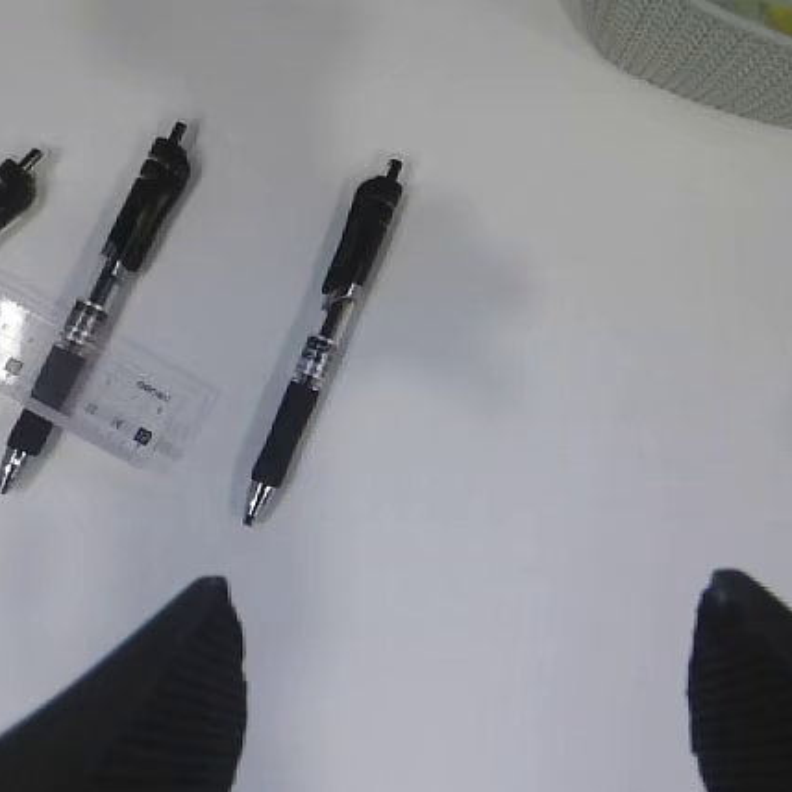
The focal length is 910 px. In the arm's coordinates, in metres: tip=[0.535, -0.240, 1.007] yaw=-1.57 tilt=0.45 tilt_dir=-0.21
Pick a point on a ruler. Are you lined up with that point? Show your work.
Ruler: at (63, 372)
Spot straight below the gripper: (391, 483)
Gap right in the picture ≈ -0.114 m
Gap up in the picture ≈ 0.041 m
Picture right, in the arm's axes = (cos(yaw), sin(yaw)) = (cos(-1.57), sin(-1.57)) = (0.001, -1.000)
Picture up, in the arm's axes = (-sin(yaw), cos(yaw)) = (1.000, 0.001)
Move = gap right * picture right + gap up * picture up = -0.114 * (0.001, -1.000) + 0.041 * (1.000, 0.001) = (0.041, 0.114) m
New position = tip + move = (0.535, -0.240) + (0.041, 0.114) = (0.576, -0.126) m
Distance to move = sqrt(0.041^2 + 0.114^2) = 0.121 m
Lined up (within 0.02 m)? 0.121 >= 0.02, so no
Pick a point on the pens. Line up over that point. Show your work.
Pens: at (321, 352)
Spot straight below the gripper: (391, 483)
Gap right in the picture ≈ -0.025 m
Gap up in the picture ≈ 0.049 m
Picture right, in the arm's axes = (cos(yaw), sin(yaw)) = (cos(-1.57), sin(-1.57)) = (0.001, -1.000)
Picture up, in the arm's axes = (-sin(yaw), cos(yaw)) = (1.000, 0.001)
Move = gap right * picture right + gap up * picture up = -0.025 * (0.001, -1.000) + 0.049 * (1.000, 0.001) = (0.049, 0.025) m
New position = tip + move = (0.535, -0.240) + (0.049, 0.025) = (0.584, -0.215) m
Distance to move = sqrt(0.049^2 + 0.025^2) = 0.055 m
Already lined up (within 0.02 m)? 0.055 >= 0.02, so no
